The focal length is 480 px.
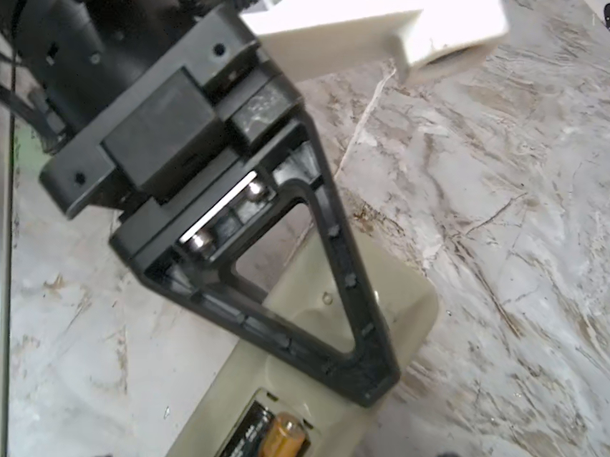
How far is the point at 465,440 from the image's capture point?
313 mm

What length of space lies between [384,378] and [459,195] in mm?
303

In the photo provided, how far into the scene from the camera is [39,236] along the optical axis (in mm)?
299

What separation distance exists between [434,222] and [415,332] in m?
0.254

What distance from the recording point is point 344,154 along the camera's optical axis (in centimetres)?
40.9

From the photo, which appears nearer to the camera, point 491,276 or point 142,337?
point 142,337

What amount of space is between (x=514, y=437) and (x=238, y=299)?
0.851 feet

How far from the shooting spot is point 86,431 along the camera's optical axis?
254 millimetres

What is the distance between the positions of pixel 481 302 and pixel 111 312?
261 millimetres

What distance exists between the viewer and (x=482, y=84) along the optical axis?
519 mm

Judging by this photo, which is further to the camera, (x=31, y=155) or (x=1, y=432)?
(x=31, y=155)

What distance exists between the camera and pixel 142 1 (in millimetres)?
148

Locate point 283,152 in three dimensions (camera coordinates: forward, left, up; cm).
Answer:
(13.7, 0.7, 2.0)

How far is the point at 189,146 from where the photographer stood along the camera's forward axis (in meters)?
0.116

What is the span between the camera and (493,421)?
32.6 cm

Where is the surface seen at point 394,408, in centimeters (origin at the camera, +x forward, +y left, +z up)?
(31.1, -5.4, -10.4)

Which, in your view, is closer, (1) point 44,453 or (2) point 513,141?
(1) point 44,453

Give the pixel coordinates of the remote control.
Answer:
(313,316)
